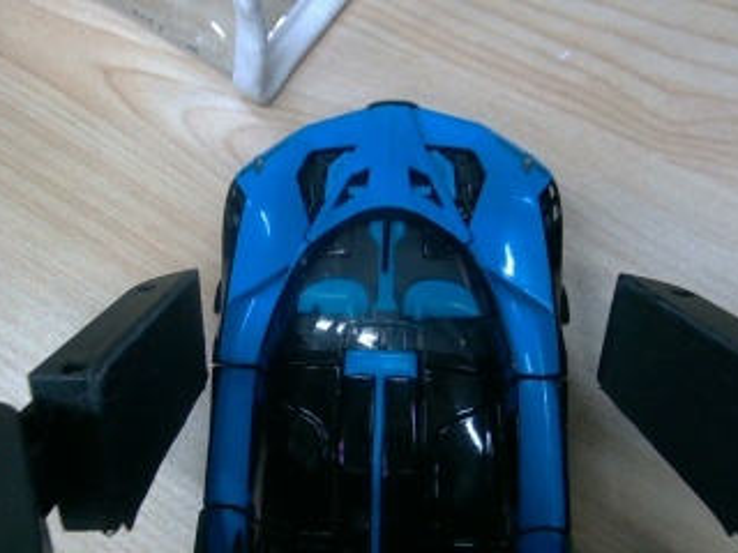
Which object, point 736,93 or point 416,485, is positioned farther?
point 736,93

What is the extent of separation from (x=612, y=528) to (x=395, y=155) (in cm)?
8.8

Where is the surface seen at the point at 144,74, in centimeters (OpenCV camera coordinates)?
(-6.5, -5.8, 14.2)

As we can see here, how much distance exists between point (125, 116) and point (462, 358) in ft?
0.38

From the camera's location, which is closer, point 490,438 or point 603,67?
point 490,438

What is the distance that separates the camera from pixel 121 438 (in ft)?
0.21

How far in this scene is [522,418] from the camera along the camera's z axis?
0.281 feet

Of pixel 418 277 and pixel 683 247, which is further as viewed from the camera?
pixel 683 247

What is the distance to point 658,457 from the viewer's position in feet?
0.35

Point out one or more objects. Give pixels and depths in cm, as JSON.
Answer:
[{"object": "bag", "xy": [268, 51], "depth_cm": 13.9}]

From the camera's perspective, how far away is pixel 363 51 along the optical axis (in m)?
0.14

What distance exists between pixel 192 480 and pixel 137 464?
0.152 ft

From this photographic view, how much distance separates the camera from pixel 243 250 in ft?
0.32

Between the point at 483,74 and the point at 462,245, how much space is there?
62 millimetres

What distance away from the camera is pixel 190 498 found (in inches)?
4.25

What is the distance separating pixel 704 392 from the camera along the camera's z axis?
0.229 feet

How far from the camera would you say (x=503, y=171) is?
101 millimetres

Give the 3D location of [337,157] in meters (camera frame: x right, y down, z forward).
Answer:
(-0.007, -0.025, 0.107)
